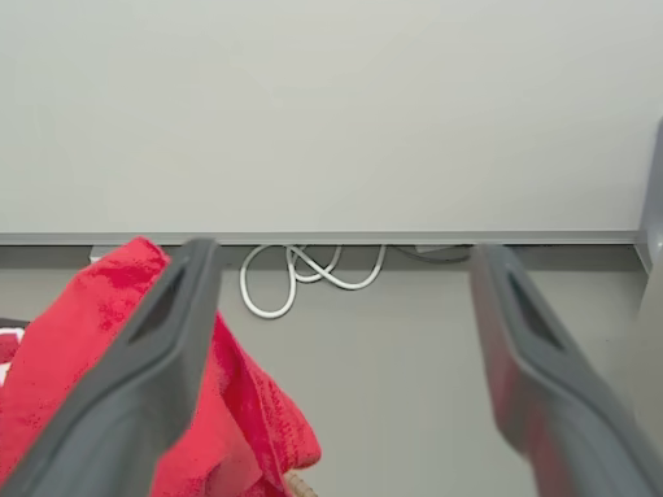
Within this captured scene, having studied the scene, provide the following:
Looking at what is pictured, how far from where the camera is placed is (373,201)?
2.558 ft

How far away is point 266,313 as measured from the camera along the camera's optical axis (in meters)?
0.824

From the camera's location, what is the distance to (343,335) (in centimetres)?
77.6

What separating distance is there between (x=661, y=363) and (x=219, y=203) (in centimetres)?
55.0

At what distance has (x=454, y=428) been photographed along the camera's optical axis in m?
0.656

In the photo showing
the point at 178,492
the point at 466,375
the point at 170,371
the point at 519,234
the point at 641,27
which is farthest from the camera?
the point at 519,234

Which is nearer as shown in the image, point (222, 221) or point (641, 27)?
point (641, 27)

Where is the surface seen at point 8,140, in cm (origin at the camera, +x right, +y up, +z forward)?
(-40.7, 13.6, 80.2)

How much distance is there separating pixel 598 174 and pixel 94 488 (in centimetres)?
73.4

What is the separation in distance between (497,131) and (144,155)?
1.396ft

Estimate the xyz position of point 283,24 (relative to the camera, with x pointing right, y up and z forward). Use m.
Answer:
(-0.051, 0.236, 0.659)

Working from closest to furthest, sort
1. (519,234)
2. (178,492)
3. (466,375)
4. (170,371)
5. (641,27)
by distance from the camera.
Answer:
(170,371) → (178,492) → (641,27) → (466,375) → (519,234)

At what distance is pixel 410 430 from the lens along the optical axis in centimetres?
65.9

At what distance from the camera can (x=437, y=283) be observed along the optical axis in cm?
83.5

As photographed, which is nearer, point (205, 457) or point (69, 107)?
point (205, 457)

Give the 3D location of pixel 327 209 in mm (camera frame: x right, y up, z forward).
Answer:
(-6, 50, 797)

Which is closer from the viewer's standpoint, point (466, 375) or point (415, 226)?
point (466, 375)

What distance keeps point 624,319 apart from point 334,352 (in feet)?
1.150

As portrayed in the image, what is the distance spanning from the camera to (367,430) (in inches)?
26.16

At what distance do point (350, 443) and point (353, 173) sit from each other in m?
0.308

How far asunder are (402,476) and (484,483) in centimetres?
7.8

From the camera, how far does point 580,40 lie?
62.6 centimetres

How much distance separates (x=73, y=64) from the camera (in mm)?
724
